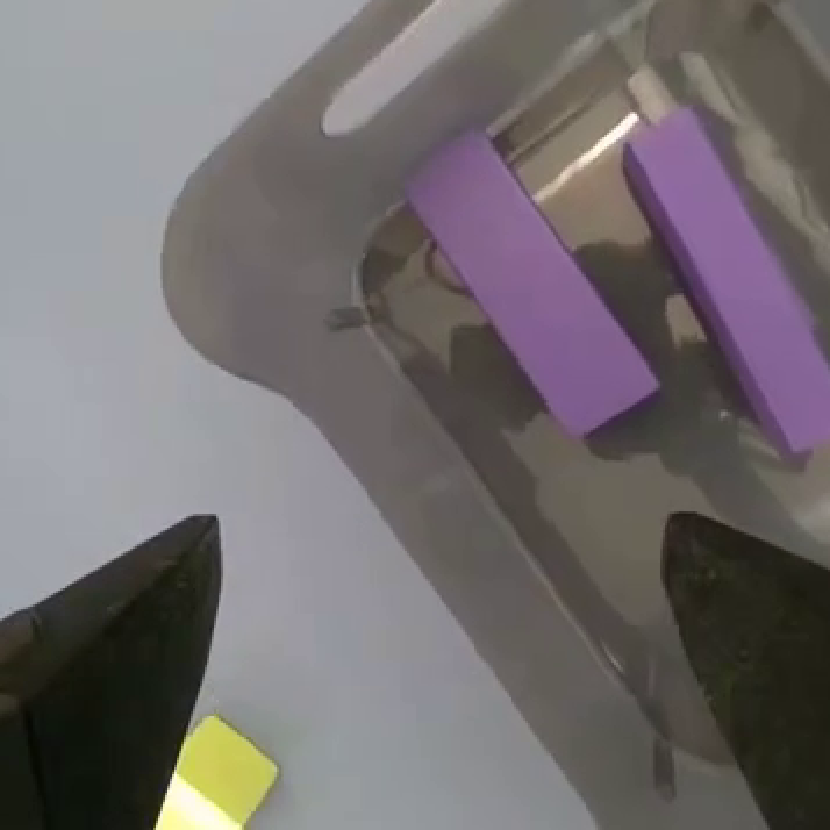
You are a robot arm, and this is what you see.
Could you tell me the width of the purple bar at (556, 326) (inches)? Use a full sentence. Side to side, the width of the purple bar at (556, 326) is about 0.9 inches.
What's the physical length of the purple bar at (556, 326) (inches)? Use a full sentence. Measured end to end, the purple bar at (556, 326) is approximately 3.0 inches.
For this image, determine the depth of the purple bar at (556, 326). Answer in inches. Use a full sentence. The depth of the purple bar at (556, 326) is 7.1 inches.
